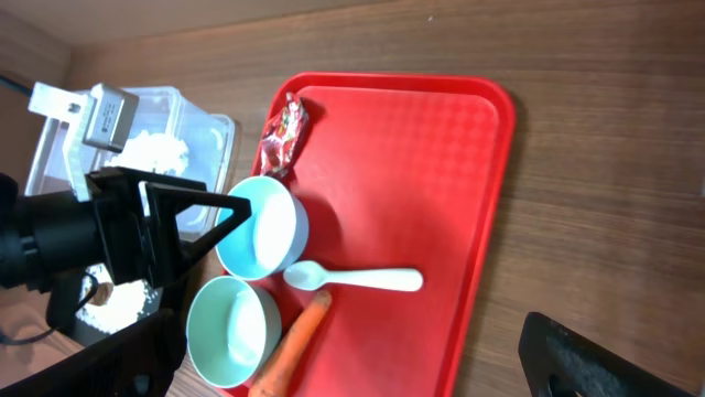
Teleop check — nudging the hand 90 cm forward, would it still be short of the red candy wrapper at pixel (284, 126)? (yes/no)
no

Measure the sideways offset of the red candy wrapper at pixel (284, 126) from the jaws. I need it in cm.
8.6 cm left

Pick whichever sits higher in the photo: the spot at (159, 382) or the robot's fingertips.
the robot's fingertips

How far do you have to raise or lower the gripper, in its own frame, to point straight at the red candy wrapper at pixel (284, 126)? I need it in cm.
3.7 cm down

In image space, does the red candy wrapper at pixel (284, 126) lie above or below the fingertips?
above

